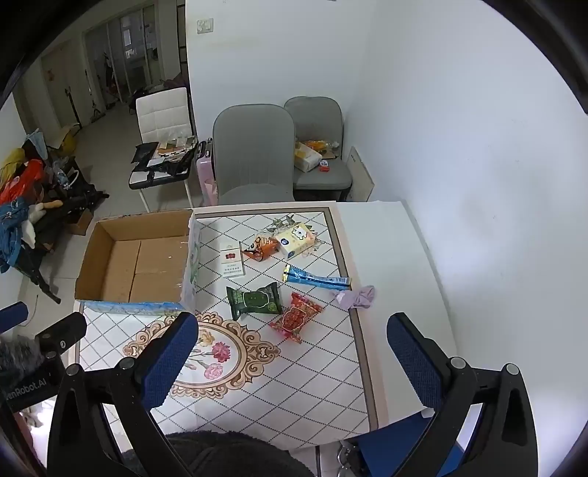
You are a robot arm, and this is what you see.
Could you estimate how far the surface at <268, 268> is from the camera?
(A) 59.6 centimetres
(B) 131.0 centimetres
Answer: A
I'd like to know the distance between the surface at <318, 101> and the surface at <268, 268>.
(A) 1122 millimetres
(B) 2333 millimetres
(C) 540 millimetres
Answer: A
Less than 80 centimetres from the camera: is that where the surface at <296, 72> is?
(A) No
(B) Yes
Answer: A
